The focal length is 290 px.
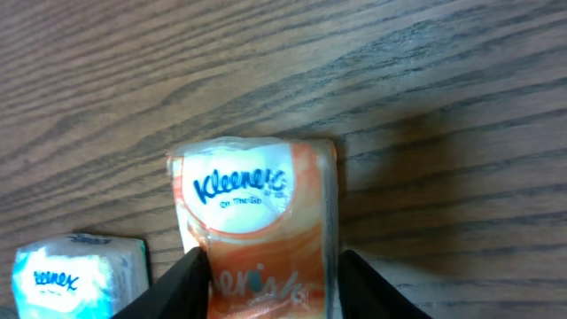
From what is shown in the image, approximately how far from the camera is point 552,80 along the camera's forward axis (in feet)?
0.266

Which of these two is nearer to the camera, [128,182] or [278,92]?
[278,92]

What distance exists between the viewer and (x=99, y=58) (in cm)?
13.1

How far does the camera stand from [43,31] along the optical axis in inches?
5.51

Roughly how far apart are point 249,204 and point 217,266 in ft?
0.072

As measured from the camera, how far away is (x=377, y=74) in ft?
0.312

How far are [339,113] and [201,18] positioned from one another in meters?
0.066

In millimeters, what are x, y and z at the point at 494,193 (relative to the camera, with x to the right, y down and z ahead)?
(67, 11, 89)

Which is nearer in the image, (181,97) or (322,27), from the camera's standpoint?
(322,27)

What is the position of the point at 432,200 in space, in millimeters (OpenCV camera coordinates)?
(50, 14, 95)

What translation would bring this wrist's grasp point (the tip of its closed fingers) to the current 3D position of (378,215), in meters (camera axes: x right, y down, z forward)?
(0.035, -0.015, 0.006)

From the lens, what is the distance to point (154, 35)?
120 millimetres

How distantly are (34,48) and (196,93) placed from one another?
0.098 meters

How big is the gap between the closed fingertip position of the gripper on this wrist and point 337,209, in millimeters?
28

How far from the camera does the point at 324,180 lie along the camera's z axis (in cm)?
8.6

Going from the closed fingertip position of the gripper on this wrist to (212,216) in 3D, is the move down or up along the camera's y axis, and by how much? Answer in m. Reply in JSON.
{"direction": "up", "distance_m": 0.017}

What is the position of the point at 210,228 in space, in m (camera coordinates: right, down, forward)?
(-0.021, 0.021, 0.087)

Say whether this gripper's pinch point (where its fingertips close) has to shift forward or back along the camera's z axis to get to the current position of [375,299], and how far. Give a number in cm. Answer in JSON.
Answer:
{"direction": "back", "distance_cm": 3.2}

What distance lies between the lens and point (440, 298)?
98 mm

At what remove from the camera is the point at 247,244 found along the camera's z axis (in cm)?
8.5

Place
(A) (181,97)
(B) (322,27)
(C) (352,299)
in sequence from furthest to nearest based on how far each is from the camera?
(A) (181,97) > (B) (322,27) > (C) (352,299)

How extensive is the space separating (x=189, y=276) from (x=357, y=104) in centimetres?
7.4

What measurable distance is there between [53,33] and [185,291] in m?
0.145

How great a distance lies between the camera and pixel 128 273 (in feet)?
0.412

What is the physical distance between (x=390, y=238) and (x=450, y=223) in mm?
20

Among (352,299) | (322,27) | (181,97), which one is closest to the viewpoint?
(352,299)
